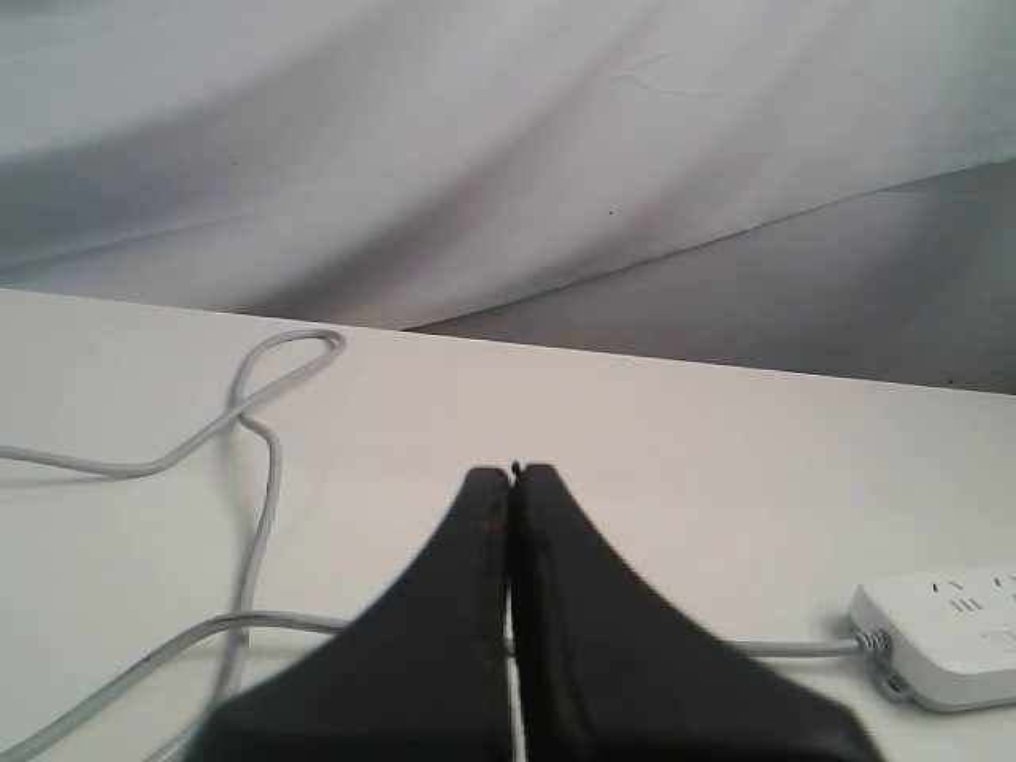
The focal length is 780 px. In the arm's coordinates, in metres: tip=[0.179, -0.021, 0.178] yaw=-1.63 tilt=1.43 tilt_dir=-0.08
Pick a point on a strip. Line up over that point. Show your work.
Strip: at (951, 637)
Spot straight below the gripper: below the picture
Offset right in the picture ≈ 0.248 m
Offset up in the picture ≈ 0.183 m
Picture right, in the arm's axes = (cos(yaw), sin(yaw)) = (cos(-1.63), sin(-1.63)) = (-0.059, -0.998)
Picture up, in the arm's axes = (-sin(yaw), cos(yaw)) = (0.998, -0.059)
Move = offset right * picture right + offset up * picture up = 0.248 * (-0.059, -0.998) + 0.183 * (0.998, -0.059) = (0.168, -0.258) m
Target = tip + move = (0.179, -0.021) + (0.168, -0.258) = (0.347, -0.279) m
Distance to move = sqrt(0.168^2 + (-0.258)^2) = 0.308 m
Already lined up (within 0.02 m)? 0.308 >= 0.02, so no
